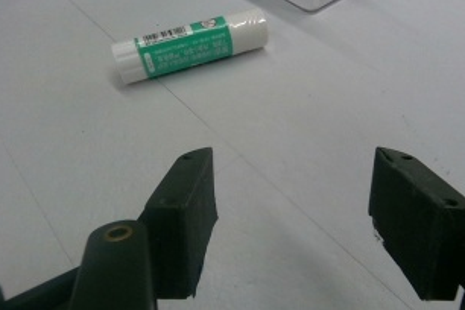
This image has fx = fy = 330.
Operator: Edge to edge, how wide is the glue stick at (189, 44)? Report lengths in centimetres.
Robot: It measures about 2.3 cm.
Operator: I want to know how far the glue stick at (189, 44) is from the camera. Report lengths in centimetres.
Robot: It's about 20.1 cm away.
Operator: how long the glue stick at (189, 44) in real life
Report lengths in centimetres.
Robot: Maybe 9.5 cm.
